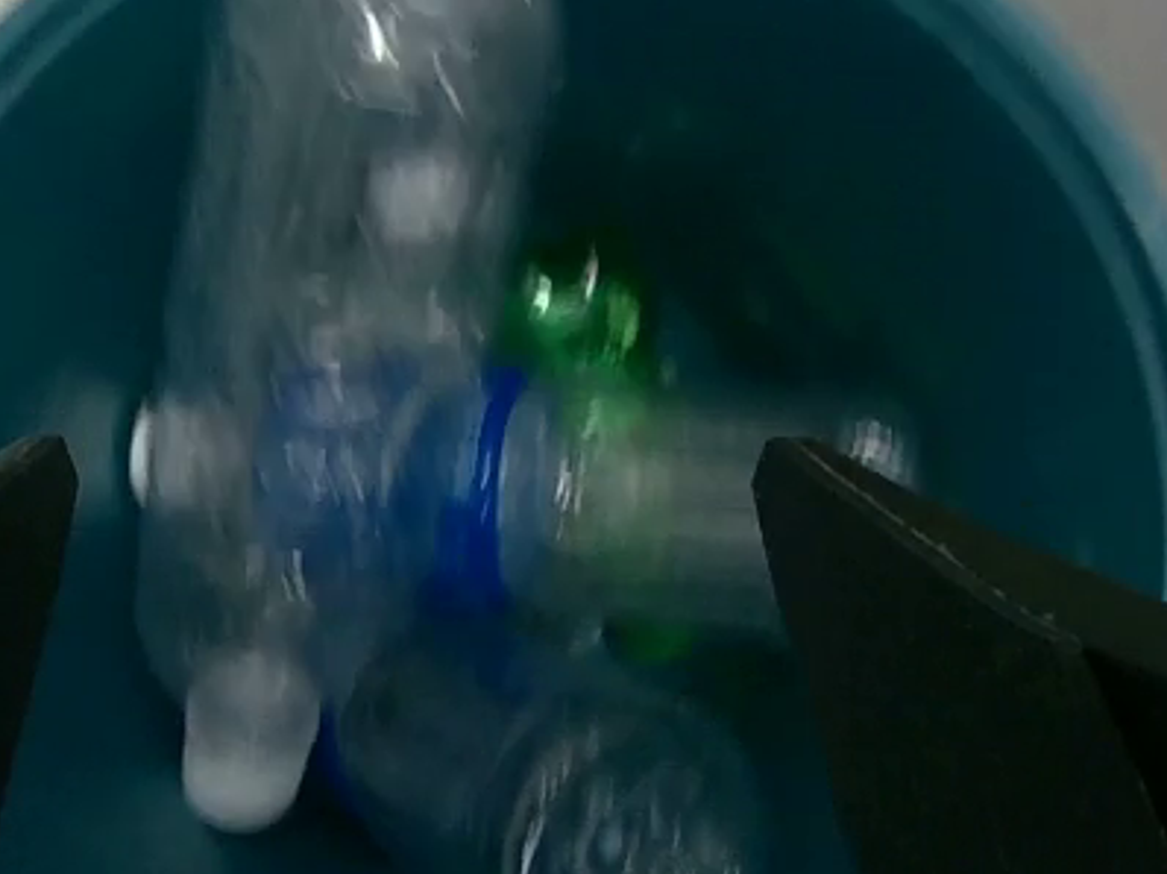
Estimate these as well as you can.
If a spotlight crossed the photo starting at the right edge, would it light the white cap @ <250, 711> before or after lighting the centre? after
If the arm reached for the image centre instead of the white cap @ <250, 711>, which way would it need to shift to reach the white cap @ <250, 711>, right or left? left
